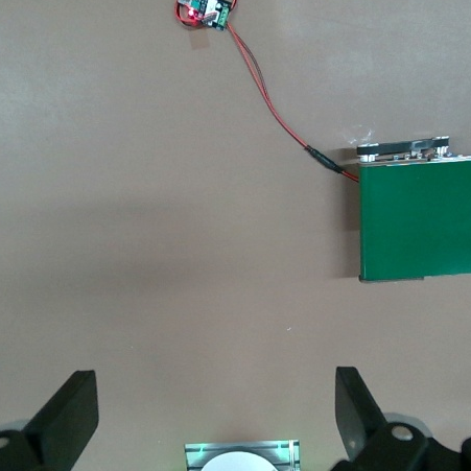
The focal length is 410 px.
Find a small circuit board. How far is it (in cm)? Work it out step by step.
Position in the image: (212, 10)
Edges: (190, 3), (226, 17)
Span in the image = √((226 − 190)² + (17 − 3)²) = 39 px
Real span ≈ 4.8 cm
Distance from the camera = focal length × real span ÷ span in the image = 410 × 4.8 ÷ 39 = 50.5 cm
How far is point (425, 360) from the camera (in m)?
0.634
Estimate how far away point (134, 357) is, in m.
0.647
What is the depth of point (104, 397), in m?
0.667
